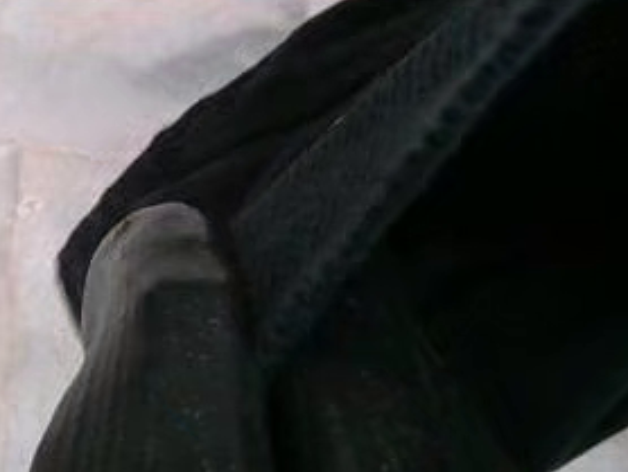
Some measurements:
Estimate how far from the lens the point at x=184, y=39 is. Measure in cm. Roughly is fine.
That's 90cm.
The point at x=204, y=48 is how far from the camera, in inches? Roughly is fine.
The depth is 36in.
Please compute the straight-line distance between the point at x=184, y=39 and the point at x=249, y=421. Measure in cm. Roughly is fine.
It comes to 87cm.
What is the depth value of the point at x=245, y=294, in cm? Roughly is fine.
7cm.
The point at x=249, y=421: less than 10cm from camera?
Yep
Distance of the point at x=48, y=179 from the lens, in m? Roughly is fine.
Estimated at 0.79m.
